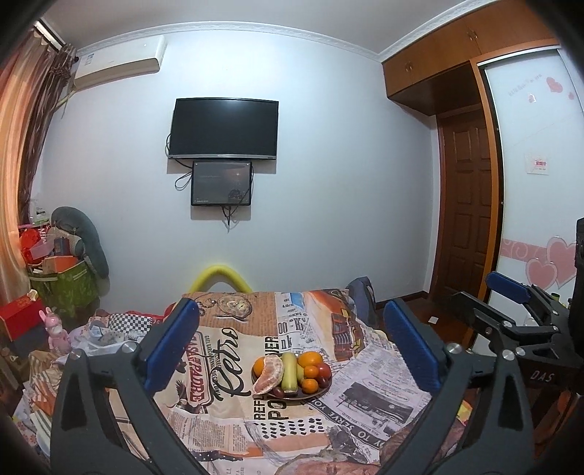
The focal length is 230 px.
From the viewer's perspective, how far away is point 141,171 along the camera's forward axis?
1.244 m

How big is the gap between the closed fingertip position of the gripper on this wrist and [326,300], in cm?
76.0

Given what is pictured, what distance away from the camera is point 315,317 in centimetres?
75.3

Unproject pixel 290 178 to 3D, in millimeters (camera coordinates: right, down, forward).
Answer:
(-13, -406, 1573)

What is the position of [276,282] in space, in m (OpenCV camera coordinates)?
(-0.120, 0.351, 1.652)

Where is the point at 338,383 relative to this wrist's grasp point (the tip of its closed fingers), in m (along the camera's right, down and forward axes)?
(0.113, 0.327, 0.322)

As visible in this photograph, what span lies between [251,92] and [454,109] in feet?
6.458

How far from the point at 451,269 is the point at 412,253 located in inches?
18.44

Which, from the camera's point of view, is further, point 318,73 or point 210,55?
point 318,73

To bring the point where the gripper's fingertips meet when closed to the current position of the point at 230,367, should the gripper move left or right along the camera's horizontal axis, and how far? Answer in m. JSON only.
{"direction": "left", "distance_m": 0.158}

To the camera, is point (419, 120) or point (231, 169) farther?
point (419, 120)

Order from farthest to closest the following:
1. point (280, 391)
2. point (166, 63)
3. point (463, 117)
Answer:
point (463, 117) > point (166, 63) > point (280, 391)

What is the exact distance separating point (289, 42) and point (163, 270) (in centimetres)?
208.2

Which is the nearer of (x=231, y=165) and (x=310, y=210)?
(x=231, y=165)

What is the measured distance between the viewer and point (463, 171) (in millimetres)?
1640

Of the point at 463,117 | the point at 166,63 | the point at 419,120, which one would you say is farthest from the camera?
the point at 419,120

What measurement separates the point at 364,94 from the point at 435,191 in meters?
1.243

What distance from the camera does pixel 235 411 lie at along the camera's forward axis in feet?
1.135

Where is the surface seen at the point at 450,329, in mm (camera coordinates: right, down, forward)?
(1412, 837, 1495)

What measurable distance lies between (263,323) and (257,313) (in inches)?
2.42

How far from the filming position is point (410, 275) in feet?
6.904

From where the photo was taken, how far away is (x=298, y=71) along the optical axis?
4.769 ft

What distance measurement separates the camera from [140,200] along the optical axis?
4.176ft

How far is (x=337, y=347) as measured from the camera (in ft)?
1.975

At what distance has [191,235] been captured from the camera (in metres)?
1.423

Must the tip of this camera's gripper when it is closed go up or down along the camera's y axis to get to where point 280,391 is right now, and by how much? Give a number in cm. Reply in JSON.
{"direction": "down", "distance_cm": 29.1}

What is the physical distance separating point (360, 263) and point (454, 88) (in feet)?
5.800
